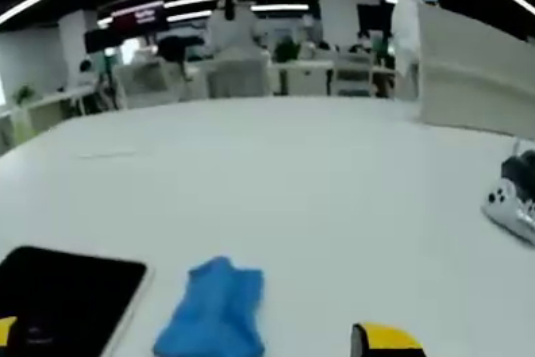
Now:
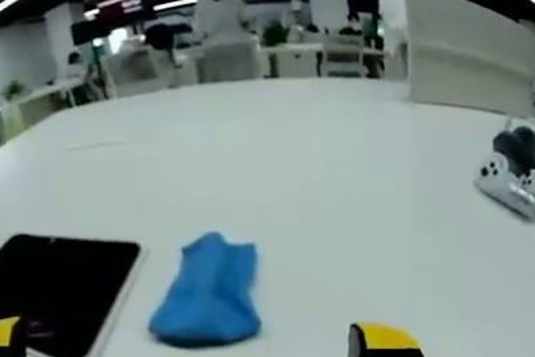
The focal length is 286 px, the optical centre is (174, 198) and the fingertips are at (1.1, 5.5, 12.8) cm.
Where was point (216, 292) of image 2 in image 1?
[223, 316]
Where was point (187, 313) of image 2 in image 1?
[192, 336]
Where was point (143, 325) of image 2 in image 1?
[148, 346]
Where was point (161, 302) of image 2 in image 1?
[166, 324]
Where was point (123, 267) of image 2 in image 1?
[129, 286]
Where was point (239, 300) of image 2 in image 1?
[245, 326]
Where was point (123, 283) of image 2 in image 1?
[129, 302]
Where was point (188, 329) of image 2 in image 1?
[193, 352]
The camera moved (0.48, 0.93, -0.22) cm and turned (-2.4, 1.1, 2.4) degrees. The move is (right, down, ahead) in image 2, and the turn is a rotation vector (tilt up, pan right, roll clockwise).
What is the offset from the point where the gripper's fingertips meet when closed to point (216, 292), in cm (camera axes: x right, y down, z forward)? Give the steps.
Match in image 1: (223, 316)
Lens distortion: small
Without the rotation = (223, 316) rotated by (2.4, -1.1, -2.4) degrees = (221, 300)
Shift in y = 300 − 292 = 8 px, too small to triangulate
Estimated depth ≈ 21.8 cm
Right of the camera ≈ 3.3 cm
Down from the camera ≈ 7.5 cm
From the fingertips = (right, down, depth) − fingertips = (3.3, 7.5, 21.8) − (1.1, 5.5, 12.8) = (2.2, 2.0, 9.0) cm
Between the fingers? no
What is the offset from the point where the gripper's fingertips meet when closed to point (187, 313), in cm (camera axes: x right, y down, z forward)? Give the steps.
Match in image 1: (192, 336)
Lens distortion: too large to triangulate
Estimated depth ≈ 20.9 cm
Right of the camera ≈ 1.0 cm
Down from the camera ≈ 8.9 cm
From the fingertips = (right, down, depth) − fingertips = (1.0, 8.9, 20.9) − (1.1, 5.5, 12.8) = (-0.1, 3.4, 8.1) cm
Between the fingers? no
